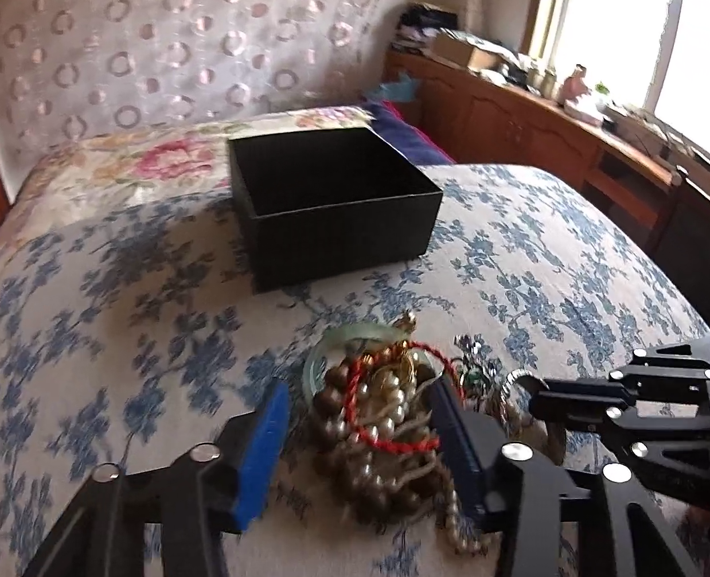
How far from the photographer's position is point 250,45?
5.095 ft

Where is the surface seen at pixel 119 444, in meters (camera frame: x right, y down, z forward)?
(-0.119, 0.078, 0.136)

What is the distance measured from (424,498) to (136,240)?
10.57 inches

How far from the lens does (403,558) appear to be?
0.118 metres

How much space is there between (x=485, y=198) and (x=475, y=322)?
0.593ft

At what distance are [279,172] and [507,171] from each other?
297 mm

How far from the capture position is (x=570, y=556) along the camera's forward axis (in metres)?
0.113

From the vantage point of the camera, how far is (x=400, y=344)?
0.168m

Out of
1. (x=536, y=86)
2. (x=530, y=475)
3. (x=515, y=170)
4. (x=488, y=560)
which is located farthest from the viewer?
(x=536, y=86)

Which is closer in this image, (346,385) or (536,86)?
(346,385)

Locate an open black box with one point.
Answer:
[334,205]

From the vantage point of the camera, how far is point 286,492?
136 millimetres

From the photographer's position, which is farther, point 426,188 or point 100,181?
point 100,181

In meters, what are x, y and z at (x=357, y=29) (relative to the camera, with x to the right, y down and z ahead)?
(0.007, -1.550, 1.698)

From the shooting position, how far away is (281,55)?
166.6 cm

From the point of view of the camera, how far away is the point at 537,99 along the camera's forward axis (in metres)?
1.242

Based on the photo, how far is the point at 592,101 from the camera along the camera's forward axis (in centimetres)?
112.7

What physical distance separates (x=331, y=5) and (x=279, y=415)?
218.6cm
